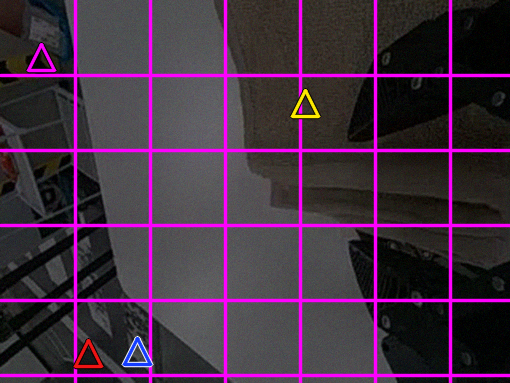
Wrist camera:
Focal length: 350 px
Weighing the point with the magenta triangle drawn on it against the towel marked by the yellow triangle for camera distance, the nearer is the towel marked by the yellow triangle.
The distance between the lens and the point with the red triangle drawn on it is 5392 mm.
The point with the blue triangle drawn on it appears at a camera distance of 3584 mm.
